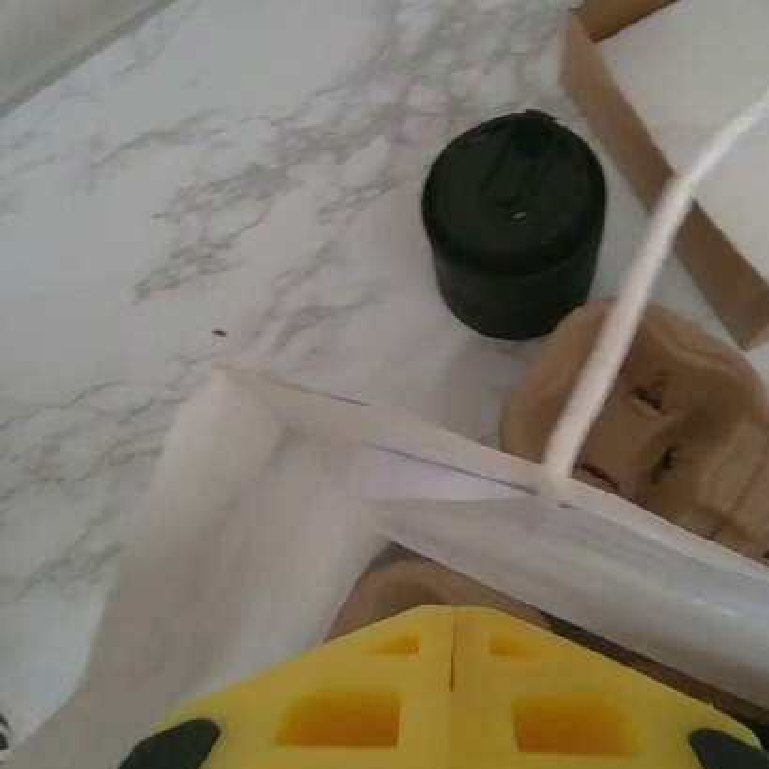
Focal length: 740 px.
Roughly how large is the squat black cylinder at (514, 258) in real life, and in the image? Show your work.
True size ≈ 11.2 cm
Edge pixels: (514, 115), (514, 339)
Apparent size = 339 - 115 = 224 px
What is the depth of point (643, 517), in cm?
11.6
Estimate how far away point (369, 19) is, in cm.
47.3
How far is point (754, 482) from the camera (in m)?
0.31
